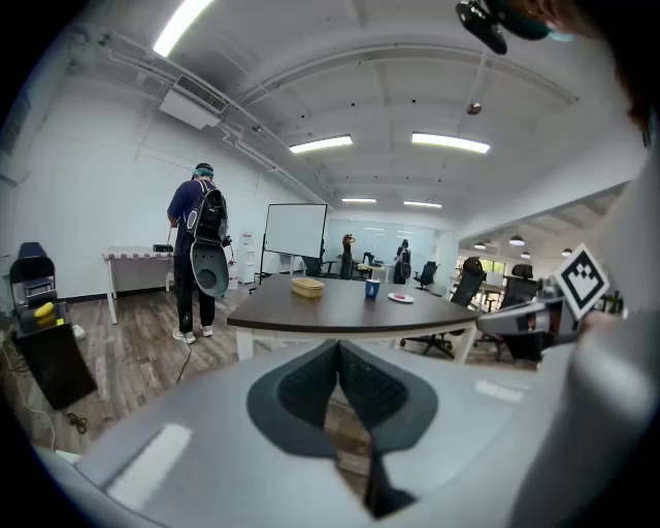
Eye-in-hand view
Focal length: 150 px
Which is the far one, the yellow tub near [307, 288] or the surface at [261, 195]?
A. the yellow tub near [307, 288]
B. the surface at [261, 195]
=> B.
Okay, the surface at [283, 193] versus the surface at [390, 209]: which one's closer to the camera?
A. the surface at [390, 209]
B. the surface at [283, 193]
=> B.
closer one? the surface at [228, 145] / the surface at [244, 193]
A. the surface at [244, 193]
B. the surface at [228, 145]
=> B.
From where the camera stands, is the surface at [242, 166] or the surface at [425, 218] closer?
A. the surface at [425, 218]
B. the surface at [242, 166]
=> B.
